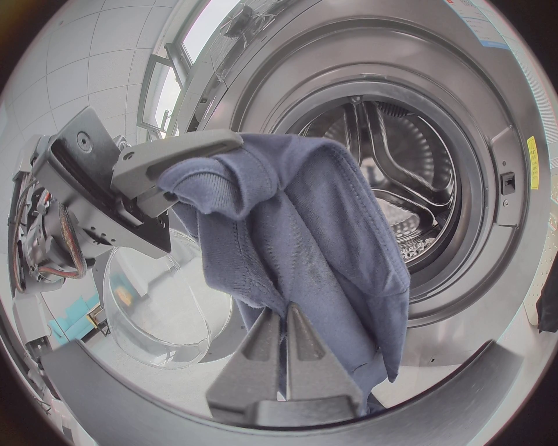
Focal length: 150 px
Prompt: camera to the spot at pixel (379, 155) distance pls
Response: 0.325 metres

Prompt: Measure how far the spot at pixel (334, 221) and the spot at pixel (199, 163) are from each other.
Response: 0.082 metres

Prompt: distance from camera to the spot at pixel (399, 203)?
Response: 0.357 metres

